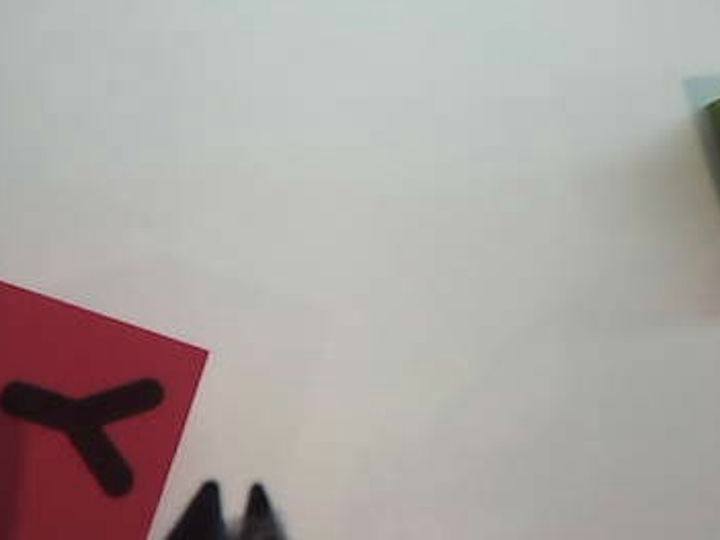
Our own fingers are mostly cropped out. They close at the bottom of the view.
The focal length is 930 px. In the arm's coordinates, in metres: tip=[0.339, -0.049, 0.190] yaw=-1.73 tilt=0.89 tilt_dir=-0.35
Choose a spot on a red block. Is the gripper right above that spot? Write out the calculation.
Red block: pixel (42, 454)
Where the gripper would land: (149, 509)
Gap right in the image ≈ -0.023 m
Gap up in the image ≈ 0.010 m
Image right, in the arm's axes = (cos(yaw), sin(yaw)) = (cos(-1.73), sin(-1.73)) = (-0.159, -0.987)
Image up, in the arm's axes = (-sin(yaw), cos(yaw)) = (0.987, -0.159)
Move = gap right × image right + gap up × image up = -0.023 × (-0.159, -0.987) + 0.010 × (0.987, -0.159) = (0.014, 0.021) m
Target = tip + move = (0.339, -0.049) + (0.014, 0.021) = (0.353, -0.028) m
Distance to move = √(0.014² + 0.021²) = 0.025 m
Lined up (within 0.02 m)? 0.025 ≥ 0.02, so no
